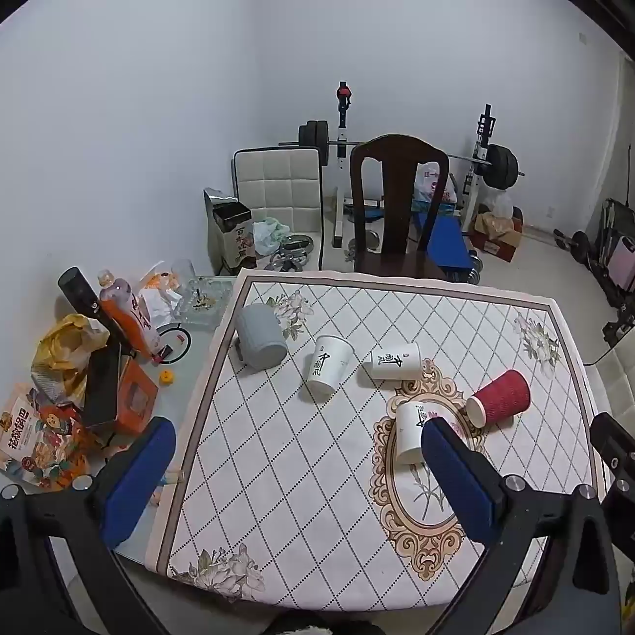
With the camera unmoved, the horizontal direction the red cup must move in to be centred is left.
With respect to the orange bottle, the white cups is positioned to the right in the frame.
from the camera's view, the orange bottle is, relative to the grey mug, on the left.
